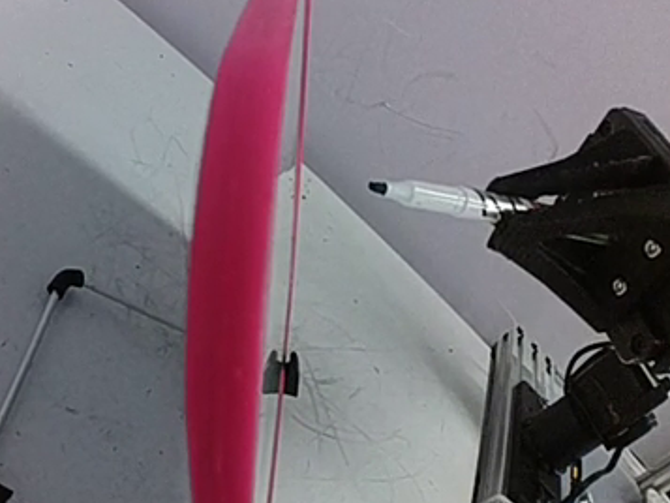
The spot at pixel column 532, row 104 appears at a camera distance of 0.686 metres.
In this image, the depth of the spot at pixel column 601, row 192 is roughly 0.218 metres.
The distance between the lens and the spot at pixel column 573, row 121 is 0.680 metres.
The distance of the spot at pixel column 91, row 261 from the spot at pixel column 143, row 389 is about 0.097 metres.
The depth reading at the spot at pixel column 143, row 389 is 0.352 metres.
